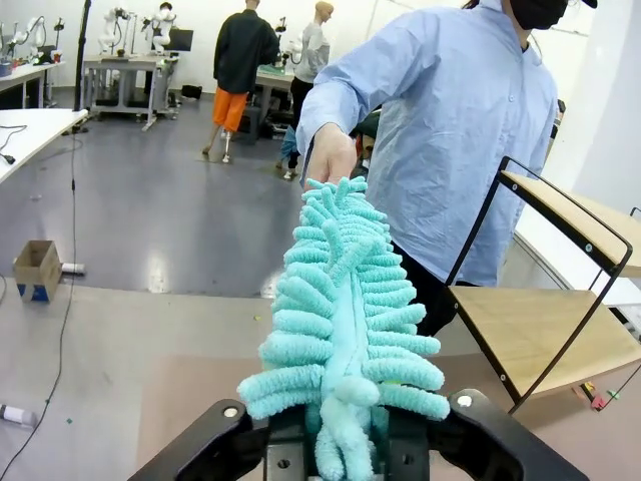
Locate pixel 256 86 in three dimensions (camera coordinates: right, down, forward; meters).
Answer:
(-0.795, -1.981, 4.174)

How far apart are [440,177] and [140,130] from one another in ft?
13.228

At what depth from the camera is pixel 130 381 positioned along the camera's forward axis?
1.289 metres

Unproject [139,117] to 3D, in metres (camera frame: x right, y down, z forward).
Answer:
(-2.368, -1.678, 4.138)

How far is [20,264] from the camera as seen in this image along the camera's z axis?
1.356m

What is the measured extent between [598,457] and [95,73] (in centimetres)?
532.1

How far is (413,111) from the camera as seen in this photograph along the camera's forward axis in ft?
2.116

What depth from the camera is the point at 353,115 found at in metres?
0.536

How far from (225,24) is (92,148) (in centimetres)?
181.0

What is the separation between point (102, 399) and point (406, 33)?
1.549 metres

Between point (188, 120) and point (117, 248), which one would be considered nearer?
point (117, 248)

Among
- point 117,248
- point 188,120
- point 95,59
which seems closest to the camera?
point 117,248

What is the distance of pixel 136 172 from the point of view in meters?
2.833

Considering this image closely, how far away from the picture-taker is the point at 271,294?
77.59 inches

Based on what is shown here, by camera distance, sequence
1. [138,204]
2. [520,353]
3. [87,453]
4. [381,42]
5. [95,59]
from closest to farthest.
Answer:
[520,353] < [381,42] < [87,453] < [138,204] < [95,59]

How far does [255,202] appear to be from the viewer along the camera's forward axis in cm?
282.7

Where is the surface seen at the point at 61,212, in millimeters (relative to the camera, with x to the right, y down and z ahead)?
(-1850, -237, 2121)

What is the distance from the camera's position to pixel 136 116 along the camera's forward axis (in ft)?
13.608

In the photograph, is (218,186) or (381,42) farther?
(218,186)

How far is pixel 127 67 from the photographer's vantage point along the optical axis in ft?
10.852

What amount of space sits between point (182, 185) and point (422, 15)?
260.3 centimetres

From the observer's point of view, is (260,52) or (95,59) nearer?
(260,52)

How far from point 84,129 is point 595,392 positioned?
4.783 meters
